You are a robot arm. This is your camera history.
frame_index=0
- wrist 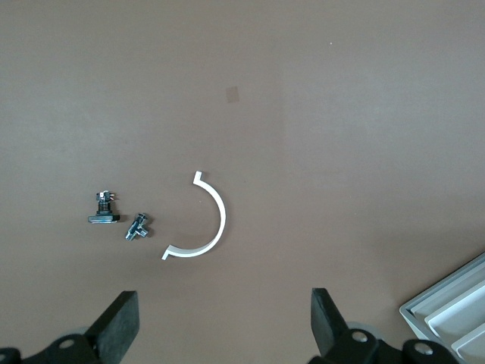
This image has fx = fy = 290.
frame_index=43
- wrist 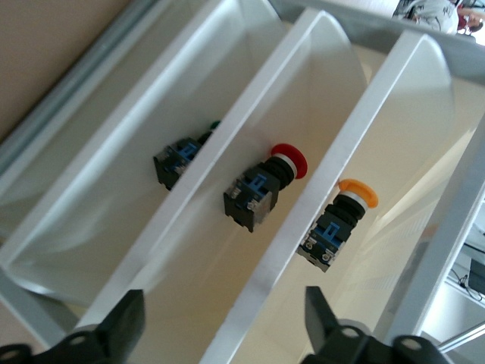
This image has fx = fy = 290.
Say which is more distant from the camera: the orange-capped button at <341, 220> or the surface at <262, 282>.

orange-capped button at <341, 220>

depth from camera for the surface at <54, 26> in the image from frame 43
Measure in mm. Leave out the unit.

212

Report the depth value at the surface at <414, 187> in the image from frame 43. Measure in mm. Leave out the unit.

298

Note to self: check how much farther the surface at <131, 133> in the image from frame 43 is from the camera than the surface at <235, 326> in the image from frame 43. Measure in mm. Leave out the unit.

66

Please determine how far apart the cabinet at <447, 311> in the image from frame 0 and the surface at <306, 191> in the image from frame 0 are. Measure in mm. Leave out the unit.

327

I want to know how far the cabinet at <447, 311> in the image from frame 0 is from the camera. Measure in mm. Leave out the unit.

519

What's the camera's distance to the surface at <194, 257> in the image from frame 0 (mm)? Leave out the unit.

606

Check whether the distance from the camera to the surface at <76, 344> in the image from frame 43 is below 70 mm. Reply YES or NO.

NO.

